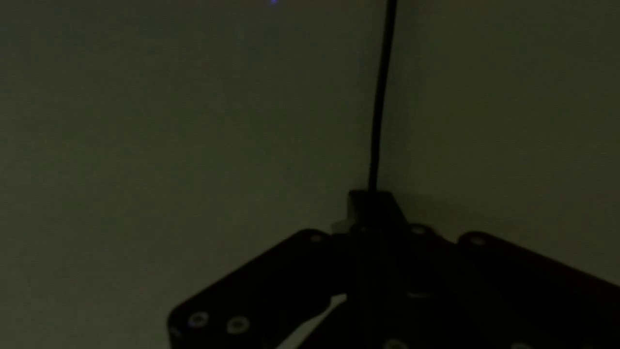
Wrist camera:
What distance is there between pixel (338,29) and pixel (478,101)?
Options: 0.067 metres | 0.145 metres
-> 0.067 metres
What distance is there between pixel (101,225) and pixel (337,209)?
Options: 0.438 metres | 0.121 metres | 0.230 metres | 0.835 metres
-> 0.121 metres
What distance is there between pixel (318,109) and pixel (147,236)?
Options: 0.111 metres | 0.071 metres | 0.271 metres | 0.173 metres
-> 0.111 metres
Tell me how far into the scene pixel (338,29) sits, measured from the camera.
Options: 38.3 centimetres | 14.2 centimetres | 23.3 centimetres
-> 14.2 centimetres
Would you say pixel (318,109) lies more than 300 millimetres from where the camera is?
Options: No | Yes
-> No
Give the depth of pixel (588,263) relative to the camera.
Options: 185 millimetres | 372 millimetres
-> 185 millimetres
